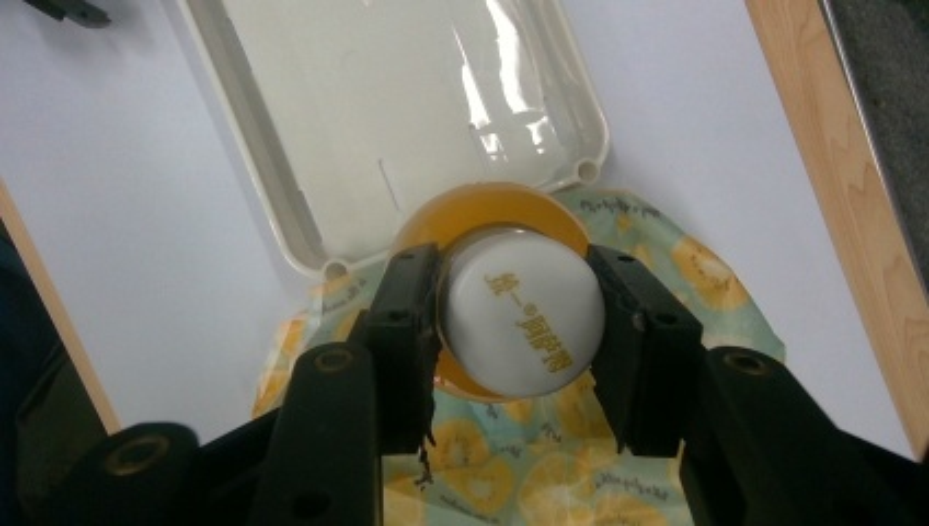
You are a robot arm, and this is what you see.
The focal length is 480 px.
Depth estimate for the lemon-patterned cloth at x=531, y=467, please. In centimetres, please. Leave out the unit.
26.5
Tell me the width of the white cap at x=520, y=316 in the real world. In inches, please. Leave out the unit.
1.2
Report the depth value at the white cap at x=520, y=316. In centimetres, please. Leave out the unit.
9.0
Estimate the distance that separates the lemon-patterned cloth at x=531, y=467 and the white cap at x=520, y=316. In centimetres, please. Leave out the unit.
20.5
